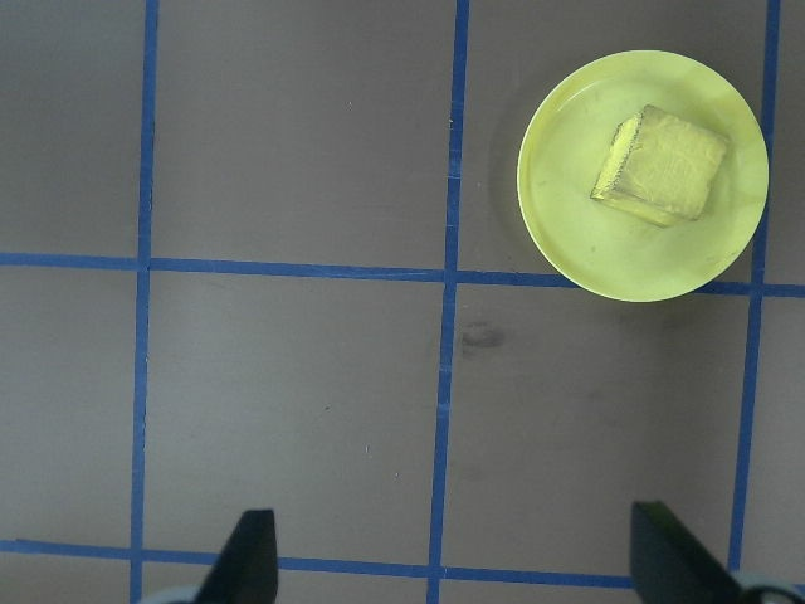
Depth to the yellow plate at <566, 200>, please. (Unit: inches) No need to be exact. about 18 in
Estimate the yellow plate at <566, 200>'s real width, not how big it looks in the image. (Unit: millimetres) about 185 mm
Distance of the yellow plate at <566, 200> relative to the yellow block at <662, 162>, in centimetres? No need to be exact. about 8 cm
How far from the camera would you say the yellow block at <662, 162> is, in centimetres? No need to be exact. about 38 cm
